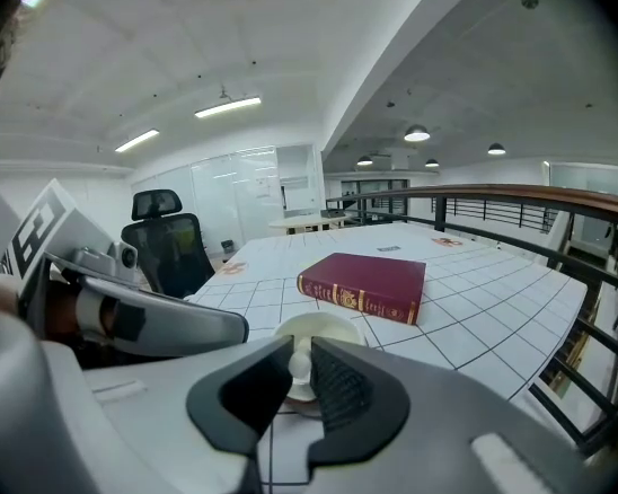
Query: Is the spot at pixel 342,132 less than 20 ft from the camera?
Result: yes
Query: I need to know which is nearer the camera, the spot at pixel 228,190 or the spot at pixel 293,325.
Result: the spot at pixel 293,325
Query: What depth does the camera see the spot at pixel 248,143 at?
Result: 11.2 ft
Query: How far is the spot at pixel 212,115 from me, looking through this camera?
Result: 10.1 ft
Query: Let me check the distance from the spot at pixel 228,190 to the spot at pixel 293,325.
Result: 14.0 ft
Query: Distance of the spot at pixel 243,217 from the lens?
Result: 12.9 ft
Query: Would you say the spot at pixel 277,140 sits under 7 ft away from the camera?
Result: no
